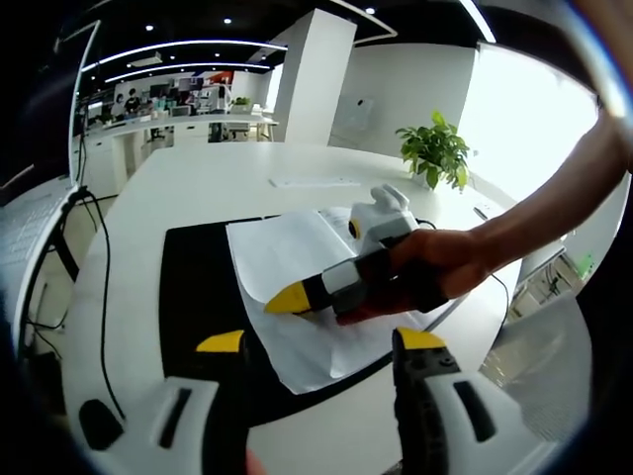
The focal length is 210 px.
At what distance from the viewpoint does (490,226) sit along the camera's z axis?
0.528ft

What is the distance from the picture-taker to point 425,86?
2.010 m

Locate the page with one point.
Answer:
(297,258)

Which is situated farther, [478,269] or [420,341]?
[478,269]

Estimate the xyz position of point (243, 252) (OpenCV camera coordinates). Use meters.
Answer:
(-0.114, 0.023, 0.297)

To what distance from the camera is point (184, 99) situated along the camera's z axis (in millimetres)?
2767

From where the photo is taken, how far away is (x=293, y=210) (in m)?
0.436

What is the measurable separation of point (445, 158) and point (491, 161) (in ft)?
5.979

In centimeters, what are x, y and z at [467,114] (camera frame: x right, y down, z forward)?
(177.7, -148.4, 172.0)

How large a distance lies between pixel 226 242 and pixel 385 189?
0.806 ft

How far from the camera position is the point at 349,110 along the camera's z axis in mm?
3050

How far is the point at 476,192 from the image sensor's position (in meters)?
1.417

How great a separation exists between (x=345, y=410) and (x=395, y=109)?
3.258 meters

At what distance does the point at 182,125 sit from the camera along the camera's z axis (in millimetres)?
1593

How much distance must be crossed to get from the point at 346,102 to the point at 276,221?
355.7cm

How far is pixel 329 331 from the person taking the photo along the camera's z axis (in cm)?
21.8

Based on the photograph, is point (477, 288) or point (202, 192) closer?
point (477, 288)
